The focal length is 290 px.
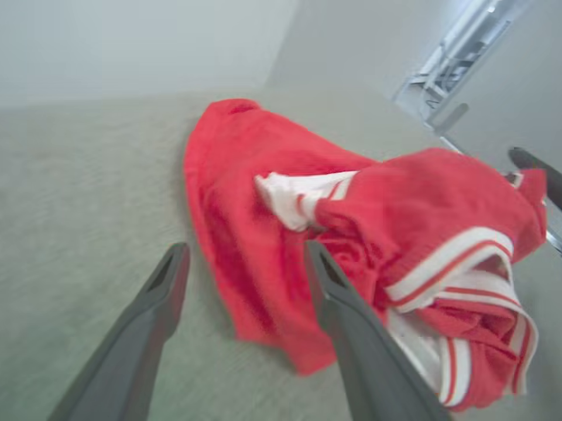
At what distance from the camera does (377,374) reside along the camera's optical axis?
0.201 ft

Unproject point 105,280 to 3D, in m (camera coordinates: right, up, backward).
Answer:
(-0.095, -0.038, -0.145)

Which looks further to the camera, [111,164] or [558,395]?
[558,395]

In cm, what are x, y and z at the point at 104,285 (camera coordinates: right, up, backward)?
(-9.4, -4.0, -14.3)

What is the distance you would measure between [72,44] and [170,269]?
41.2cm

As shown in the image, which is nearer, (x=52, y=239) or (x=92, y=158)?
(x=52, y=239)

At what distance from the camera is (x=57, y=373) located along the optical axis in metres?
0.110

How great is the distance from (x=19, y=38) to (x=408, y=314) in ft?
1.510

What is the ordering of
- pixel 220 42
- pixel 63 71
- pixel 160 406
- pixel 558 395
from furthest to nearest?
1. pixel 220 42
2. pixel 63 71
3. pixel 558 395
4. pixel 160 406

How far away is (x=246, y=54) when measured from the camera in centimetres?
56.5

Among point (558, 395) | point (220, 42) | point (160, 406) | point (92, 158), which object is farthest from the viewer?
point (220, 42)

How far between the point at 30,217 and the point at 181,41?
40.5cm

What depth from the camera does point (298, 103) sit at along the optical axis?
0.446 metres

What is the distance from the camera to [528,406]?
9.90 inches

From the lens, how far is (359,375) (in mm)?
63

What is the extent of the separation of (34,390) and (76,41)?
0.407m

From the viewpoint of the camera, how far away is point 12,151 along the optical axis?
6.88 inches

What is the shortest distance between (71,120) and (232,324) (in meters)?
0.208

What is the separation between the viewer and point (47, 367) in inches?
4.33

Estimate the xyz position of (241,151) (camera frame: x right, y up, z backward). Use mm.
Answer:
(-33, 49, -240)

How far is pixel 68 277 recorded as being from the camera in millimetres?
137

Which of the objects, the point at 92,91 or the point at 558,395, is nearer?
the point at 558,395

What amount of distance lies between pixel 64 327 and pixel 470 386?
0.197 metres
